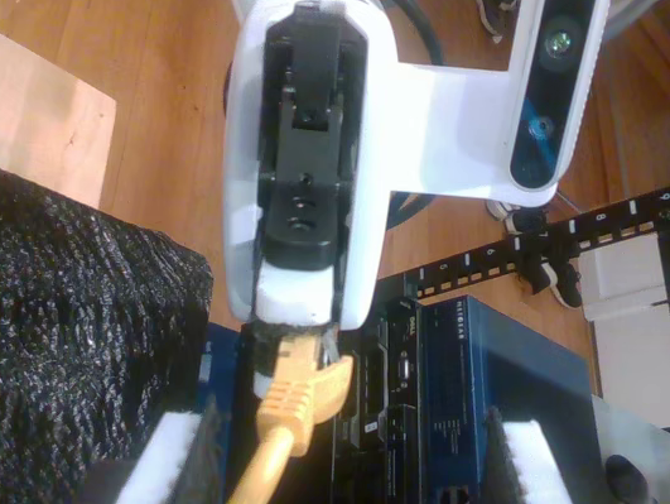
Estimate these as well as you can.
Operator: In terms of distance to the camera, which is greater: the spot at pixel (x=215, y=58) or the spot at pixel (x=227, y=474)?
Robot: the spot at pixel (x=215, y=58)
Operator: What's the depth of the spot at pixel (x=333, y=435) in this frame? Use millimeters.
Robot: 634 mm
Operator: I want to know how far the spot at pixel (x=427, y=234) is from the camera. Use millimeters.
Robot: 2697 mm
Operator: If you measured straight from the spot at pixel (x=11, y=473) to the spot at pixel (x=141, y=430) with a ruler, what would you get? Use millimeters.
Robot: 107 mm
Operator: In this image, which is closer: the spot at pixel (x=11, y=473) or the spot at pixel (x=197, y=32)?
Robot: the spot at pixel (x=11, y=473)
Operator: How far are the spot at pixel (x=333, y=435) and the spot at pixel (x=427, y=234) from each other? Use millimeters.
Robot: 2100 mm
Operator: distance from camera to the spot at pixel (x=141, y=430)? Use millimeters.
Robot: 609 mm
